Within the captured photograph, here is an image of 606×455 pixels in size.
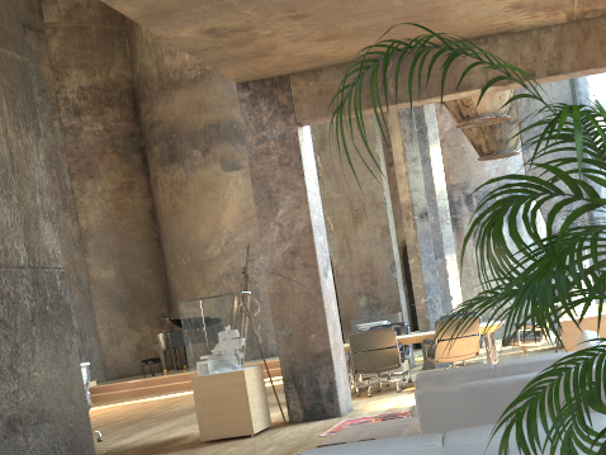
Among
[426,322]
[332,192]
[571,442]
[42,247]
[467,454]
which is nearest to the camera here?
[571,442]

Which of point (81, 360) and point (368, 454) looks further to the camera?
point (81, 360)

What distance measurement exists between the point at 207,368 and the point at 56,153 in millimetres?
7790

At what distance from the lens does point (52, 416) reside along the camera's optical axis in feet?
18.6

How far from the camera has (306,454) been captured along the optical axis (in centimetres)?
387

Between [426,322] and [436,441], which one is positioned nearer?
[436,441]

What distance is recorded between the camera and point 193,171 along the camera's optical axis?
27193 millimetres

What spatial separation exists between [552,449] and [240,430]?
9.29 m

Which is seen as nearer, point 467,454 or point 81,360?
point 467,454

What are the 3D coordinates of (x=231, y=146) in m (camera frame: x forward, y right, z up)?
(26.89, -1.65, 1.85)

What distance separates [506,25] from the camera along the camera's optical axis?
11861 millimetres

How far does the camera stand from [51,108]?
2768 cm

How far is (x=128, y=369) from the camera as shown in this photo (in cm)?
2781

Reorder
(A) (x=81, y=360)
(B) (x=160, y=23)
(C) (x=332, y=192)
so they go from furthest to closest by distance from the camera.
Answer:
(A) (x=81, y=360)
(C) (x=332, y=192)
(B) (x=160, y=23)

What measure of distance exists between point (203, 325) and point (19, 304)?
34.6 meters

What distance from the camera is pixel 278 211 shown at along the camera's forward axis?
500 inches

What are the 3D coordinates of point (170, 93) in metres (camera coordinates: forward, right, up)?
(27.53, -3.11, 3.12)

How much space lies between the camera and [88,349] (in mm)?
26971

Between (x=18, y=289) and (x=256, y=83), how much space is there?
24.6 feet

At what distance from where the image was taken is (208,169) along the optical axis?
88.6 feet

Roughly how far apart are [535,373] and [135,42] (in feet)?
75.5

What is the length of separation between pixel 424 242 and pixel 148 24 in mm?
9261

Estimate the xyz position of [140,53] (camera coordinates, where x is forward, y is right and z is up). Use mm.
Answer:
(28328, -3904, 4122)
